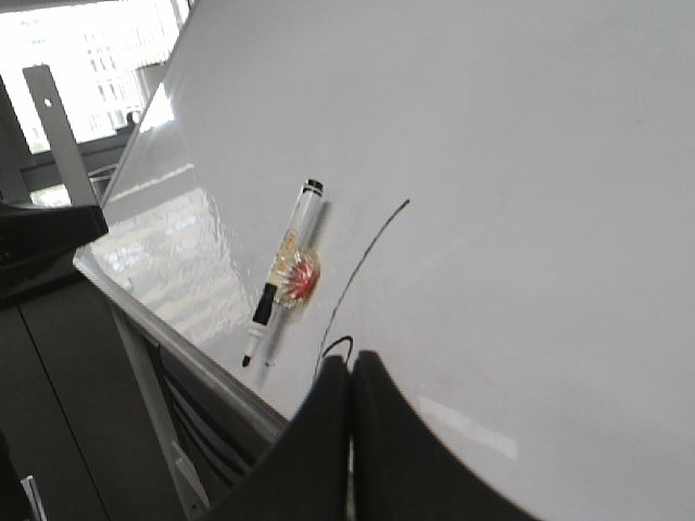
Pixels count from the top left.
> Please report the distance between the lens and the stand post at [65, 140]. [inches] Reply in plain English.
Relative to the camera, the stand post at [65, 140] sits at a depth of 29.4 inches.
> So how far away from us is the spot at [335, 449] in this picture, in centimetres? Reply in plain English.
The distance from the camera to the spot at [335, 449] is 7.7 centimetres.
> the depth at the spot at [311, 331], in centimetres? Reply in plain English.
Along the camera's viewing axis, the spot at [311, 331] is 37.4 centimetres out.
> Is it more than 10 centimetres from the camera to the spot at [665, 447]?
Yes
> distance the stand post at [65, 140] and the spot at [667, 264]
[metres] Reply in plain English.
The distance from the stand post at [65, 140] to the spot at [667, 264] is 0.762 metres.
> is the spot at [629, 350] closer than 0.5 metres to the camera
Yes
